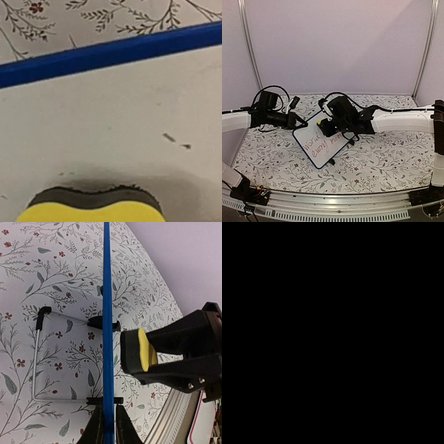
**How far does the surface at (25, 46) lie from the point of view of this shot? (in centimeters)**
30.8 centimeters.

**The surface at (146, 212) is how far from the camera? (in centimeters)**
8.1 centimeters.

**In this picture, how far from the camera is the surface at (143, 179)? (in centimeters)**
10.9 centimeters.

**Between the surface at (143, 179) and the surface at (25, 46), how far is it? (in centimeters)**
23.1 centimeters.

